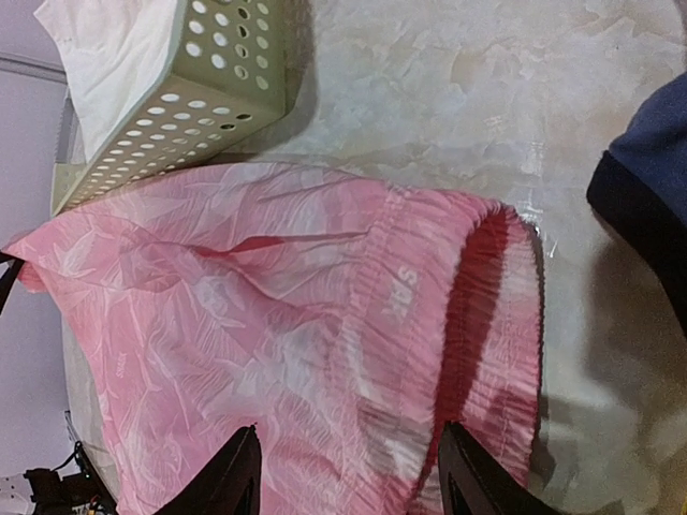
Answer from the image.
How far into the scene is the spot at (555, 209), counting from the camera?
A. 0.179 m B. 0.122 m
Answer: B
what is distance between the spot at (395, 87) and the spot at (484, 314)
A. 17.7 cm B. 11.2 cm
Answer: B
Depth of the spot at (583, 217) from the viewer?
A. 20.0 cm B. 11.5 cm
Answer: B
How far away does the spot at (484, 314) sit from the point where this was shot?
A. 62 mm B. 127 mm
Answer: B
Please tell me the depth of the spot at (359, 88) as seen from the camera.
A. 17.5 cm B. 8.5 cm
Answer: A
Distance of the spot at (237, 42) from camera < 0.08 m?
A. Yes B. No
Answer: B
